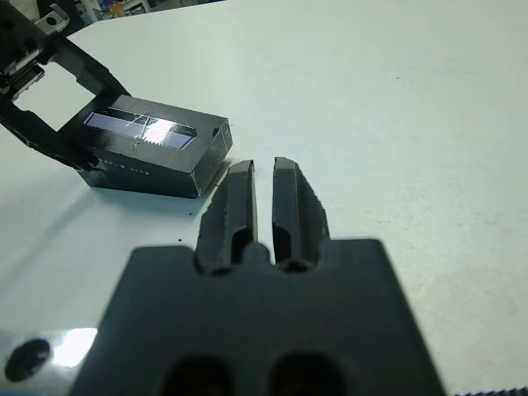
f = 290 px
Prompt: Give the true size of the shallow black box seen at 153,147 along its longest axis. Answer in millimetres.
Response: I'd say 119mm.

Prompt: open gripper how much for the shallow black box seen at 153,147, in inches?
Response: Close to 2.8in.

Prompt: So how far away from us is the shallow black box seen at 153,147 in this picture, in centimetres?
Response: Approximately 20.1cm.

